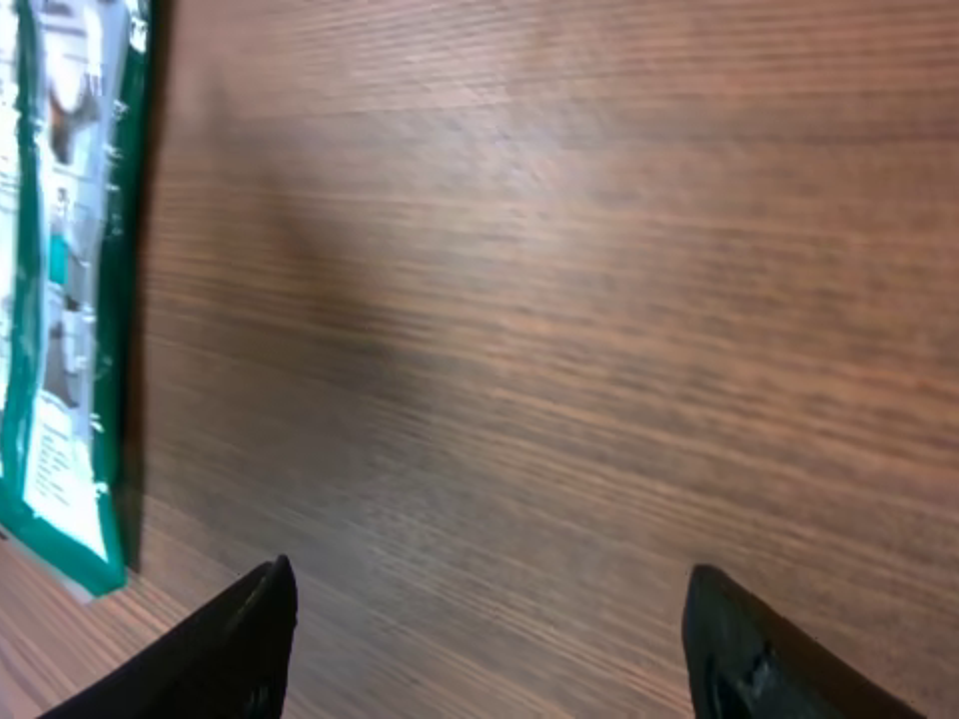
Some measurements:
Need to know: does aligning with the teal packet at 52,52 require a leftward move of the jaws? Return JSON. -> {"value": true}
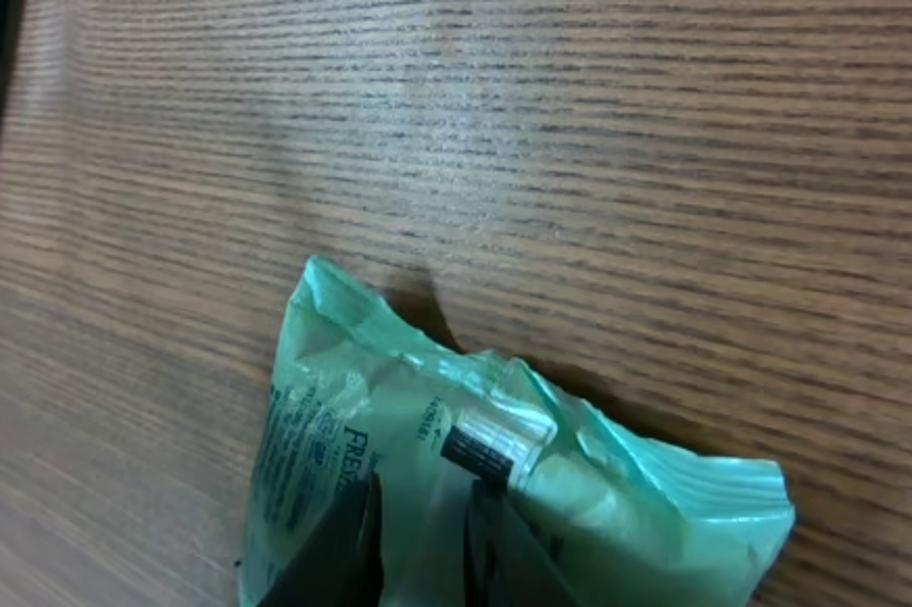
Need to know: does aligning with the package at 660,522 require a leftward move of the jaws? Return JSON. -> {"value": false}
